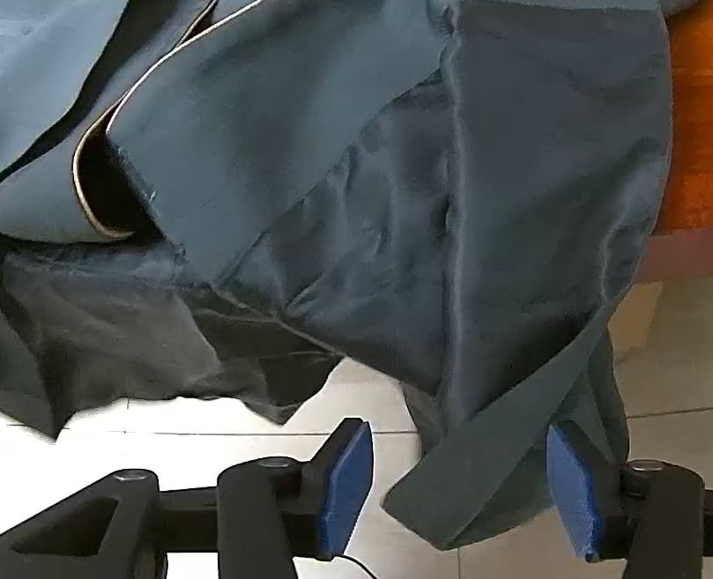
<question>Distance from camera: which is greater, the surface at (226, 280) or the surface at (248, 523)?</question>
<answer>The surface at (226, 280).</answer>
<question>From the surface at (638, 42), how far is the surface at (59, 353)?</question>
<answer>About 33.2cm.</answer>
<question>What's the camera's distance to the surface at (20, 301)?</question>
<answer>About 32.6cm.</answer>
